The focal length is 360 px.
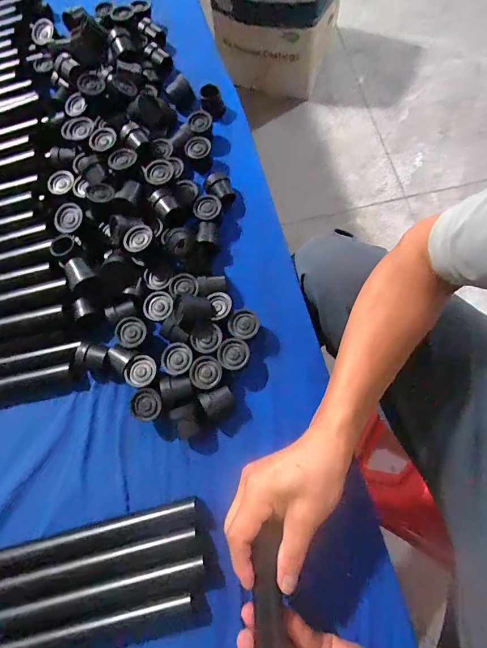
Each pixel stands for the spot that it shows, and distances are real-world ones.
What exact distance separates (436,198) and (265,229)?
1034mm

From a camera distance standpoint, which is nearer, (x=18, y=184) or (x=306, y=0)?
(x=18, y=184)

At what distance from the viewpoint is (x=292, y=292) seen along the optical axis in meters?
0.438

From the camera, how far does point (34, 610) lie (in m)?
0.349

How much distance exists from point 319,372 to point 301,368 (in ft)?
0.073

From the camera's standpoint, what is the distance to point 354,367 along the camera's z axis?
33.9 cm

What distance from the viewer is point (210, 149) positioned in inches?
18.76

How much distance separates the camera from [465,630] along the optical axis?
0.414 meters

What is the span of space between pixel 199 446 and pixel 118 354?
0.457 ft

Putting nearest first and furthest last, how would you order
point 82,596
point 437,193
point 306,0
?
point 82,596 → point 306,0 → point 437,193

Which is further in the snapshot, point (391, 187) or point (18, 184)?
point (391, 187)

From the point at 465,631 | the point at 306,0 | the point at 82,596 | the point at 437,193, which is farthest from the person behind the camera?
the point at 437,193

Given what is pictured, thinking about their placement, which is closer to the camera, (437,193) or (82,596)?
(82,596)

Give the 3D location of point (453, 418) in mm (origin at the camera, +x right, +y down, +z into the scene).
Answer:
(255, 114, 433)

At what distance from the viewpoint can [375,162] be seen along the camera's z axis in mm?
1258

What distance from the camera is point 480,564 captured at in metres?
0.424

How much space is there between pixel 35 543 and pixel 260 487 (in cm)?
25.6

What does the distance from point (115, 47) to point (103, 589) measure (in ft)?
2.195

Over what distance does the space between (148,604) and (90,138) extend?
52.5 cm

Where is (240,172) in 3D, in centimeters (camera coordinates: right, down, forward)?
(-0.4, -20.5, 48.3)

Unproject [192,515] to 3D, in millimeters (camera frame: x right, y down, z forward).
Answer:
(-52, 193, 360)

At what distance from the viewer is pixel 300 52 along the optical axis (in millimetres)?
1097

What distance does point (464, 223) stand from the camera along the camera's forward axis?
306mm
